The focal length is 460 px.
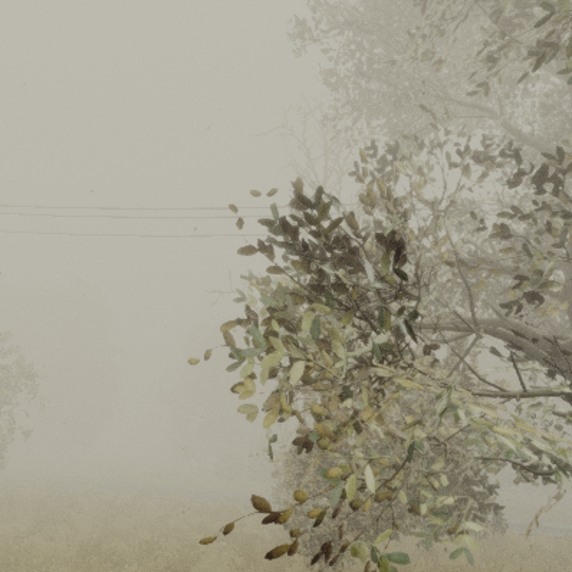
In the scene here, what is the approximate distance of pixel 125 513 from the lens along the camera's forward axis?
47.0ft

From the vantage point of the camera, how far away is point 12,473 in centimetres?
2605

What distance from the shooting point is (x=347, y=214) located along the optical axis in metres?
4.06

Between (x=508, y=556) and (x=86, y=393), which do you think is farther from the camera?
(x=86, y=393)

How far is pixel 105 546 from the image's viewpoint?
31.9 ft

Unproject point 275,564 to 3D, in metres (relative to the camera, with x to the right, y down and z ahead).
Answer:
(-0.15, 5.36, 9.28)

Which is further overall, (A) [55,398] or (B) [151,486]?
(A) [55,398]

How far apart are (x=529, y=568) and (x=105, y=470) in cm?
3017

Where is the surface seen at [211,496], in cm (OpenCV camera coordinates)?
(-336, 993, 2287)

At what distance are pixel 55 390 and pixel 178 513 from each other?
113 ft

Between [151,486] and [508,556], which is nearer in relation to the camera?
[508,556]

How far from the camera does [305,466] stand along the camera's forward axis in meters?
9.76

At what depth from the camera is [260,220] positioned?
3496 millimetres

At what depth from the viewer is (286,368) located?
368cm

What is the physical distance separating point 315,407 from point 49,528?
412 inches

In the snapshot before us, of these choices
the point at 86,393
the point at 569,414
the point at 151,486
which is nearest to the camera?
the point at 569,414

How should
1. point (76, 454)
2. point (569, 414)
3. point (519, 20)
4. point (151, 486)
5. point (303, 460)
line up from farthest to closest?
point (76, 454), point (151, 486), point (303, 460), point (519, 20), point (569, 414)
